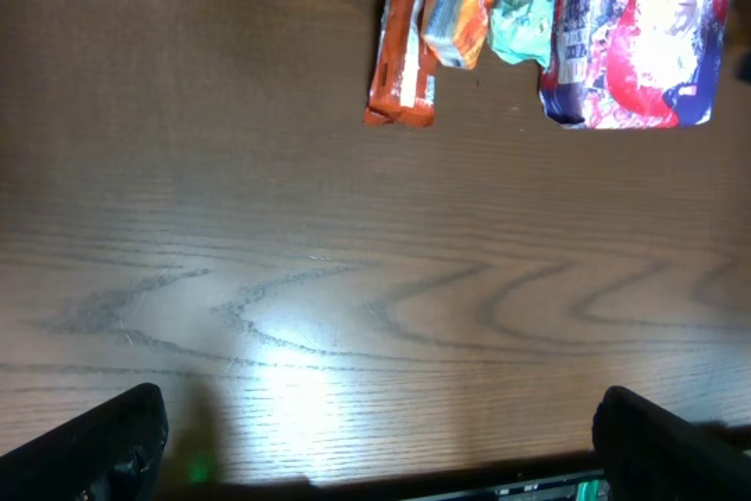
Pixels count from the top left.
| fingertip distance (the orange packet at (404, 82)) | 0.26 m |
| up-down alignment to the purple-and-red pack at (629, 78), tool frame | up by 0.04 m |
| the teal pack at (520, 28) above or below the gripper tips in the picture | above |
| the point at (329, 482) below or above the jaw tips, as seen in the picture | below |
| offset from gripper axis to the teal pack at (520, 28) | right by 0.10 m; up by 0.07 m |
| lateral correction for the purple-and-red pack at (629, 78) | right |
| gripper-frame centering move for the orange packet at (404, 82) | right by 0.02 m; up by 0.04 m |
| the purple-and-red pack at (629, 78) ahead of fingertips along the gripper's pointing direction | 0.26 m |
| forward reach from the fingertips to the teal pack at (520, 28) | 0.26 m |
